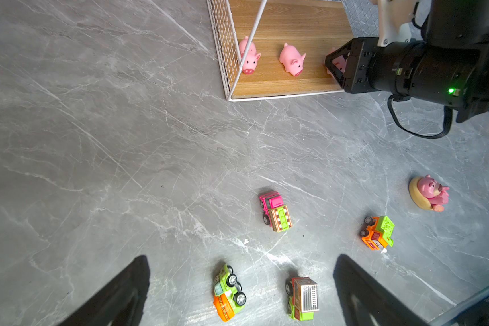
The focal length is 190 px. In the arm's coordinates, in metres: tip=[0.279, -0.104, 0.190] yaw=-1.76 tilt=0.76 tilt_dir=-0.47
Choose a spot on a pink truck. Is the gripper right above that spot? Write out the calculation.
Pink truck: at (274, 211)
Spot straight below the gripper: (207, 231)
Offset right in the image ≈ 0.084 m
Offset up in the image ≈ 0.024 m
Image right, in the arm's axes = (cos(yaw), sin(yaw)) = (cos(-1.76), sin(-1.76)) = (-0.188, -0.982)
Image up, in the arm's axes = (-sin(yaw), cos(yaw)) = (0.982, -0.188)
Move = offset right × image right + offset up × image up = 0.084 × (-0.188, -0.982) + 0.024 × (0.982, -0.188) = (0.008, -0.087) m
Goal = tip + move = (0.279, -0.104) + (0.008, -0.087) = (0.287, -0.191) m
Distance to move = √(0.008² + (-0.087)²) = 0.087 m
Lined up (within 0.02 m)? 0.087 ≥ 0.02, so no
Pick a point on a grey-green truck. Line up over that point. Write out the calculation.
Grey-green truck: at (302, 297)
Spot straight below the gripper: (207, 231)
Offset right in the image ≈ 0.118 m
Offset up in the image ≈ -0.074 m
Image right, in the arm's axes = (cos(yaw), sin(yaw)) = (cos(-1.76), sin(-1.76)) = (-0.188, -0.982)
Image up, in the arm's axes = (-sin(yaw), cos(yaw)) = (0.982, -0.188)
Move = offset right × image right + offset up × image up = 0.118 × (-0.188, -0.982) + (-0.074) × (0.982, -0.188) = (-0.095, -0.102) m
Goal = tip + move = (0.279, -0.104) + (-0.095, -0.102) = (0.184, -0.206) m
Distance to move = √((-0.095)² + (-0.102)²) = 0.139 m
Lined up before the move (within 0.02 m)? 0.139 ≥ 0.02, so no
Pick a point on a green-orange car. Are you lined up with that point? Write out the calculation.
Green-orange car: at (228, 293)
Spot straight below the gripper: (207, 231)
Offset right in the image ≈ 0.025 m
Offset up in the image ≈ -0.065 m
Image right, in the arm's axes = (cos(yaw), sin(yaw)) = (cos(-1.76), sin(-1.76)) = (-0.188, -0.982)
Image up, in the arm's axes = (-sin(yaw), cos(yaw)) = (0.982, -0.188)
Move = offset right × image right + offset up × image up = 0.025 × (-0.188, -0.982) + (-0.065) × (0.982, -0.188) = (-0.069, -0.012) m
Goal = tip + move = (0.279, -0.104) + (-0.069, -0.012) = (0.210, -0.116) m
Distance to move = √((-0.069)² + (-0.012)²) = 0.070 m
Lined up (within 0.02 m)? 0.070 ≥ 0.02, so no
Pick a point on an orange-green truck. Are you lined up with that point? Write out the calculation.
Orange-green truck: at (378, 233)
Spot straight below the gripper: (207, 231)
Offset right in the image ≈ 0.261 m
Offset up in the image ≈ -0.009 m
Image right, in the arm's axes = (cos(yaw), sin(yaw)) = (cos(-1.76), sin(-1.76)) = (-0.188, -0.982)
Image up, in the arm's axes = (-sin(yaw), cos(yaw)) = (0.982, -0.188)
Move = offset right × image right + offset up × image up = 0.261 × (-0.188, -0.982) + (-0.009) × (0.982, -0.188) = (-0.058, -0.255) m
Goal = tip + move = (0.279, -0.104) + (-0.058, -0.255) = (0.221, -0.359) m
Distance to move = √((-0.058)² + (-0.255)²) = 0.262 m
Lined up (within 0.02 m)? 0.262 ≥ 0.02, so no
